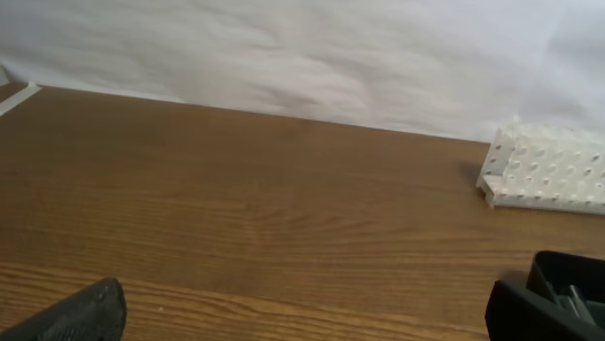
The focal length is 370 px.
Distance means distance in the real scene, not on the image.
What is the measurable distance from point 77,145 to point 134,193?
14.9 centimetres

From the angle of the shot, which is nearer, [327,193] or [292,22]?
[327,193]

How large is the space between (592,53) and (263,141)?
0.506 m

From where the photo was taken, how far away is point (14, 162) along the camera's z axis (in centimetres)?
45.1

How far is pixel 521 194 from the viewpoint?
1.483ft

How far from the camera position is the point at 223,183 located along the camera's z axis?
452mm

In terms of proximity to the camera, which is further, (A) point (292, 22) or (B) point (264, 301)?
(A) point (292, 22)

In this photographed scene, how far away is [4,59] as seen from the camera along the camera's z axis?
65.4 cm

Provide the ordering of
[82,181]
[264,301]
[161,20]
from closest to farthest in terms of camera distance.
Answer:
[264,301] → [82,181] → [161,20]

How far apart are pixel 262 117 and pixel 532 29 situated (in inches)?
16.99

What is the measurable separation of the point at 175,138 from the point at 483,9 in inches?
19.07

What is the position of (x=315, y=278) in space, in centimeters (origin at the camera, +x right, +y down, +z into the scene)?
(1.1, 9.7, 33.6)

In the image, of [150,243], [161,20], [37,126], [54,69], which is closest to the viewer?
[150,243]

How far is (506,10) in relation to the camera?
528 mm

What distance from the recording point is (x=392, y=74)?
0.590 meters

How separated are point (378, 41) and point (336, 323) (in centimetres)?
42.8

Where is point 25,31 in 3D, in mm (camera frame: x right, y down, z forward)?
(-470, -236, 623)

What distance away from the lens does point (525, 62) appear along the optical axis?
56.0 cm

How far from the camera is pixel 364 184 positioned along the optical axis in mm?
479

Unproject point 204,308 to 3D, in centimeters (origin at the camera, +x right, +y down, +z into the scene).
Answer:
(-7.8, 11.0, 29.7)

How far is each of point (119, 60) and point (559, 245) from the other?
69.0 cm

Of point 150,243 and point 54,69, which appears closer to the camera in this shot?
point 150,243

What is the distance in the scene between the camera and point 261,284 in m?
0.323
